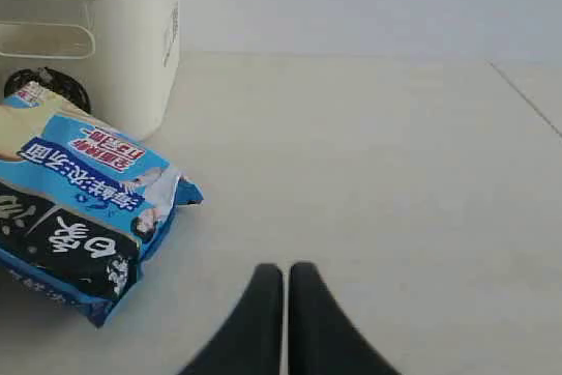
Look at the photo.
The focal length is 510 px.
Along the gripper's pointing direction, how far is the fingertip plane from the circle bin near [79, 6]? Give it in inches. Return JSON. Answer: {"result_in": 11.6}
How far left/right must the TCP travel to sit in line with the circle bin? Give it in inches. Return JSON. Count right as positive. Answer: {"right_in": -6.0}
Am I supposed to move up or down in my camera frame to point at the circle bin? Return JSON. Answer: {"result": "up"}
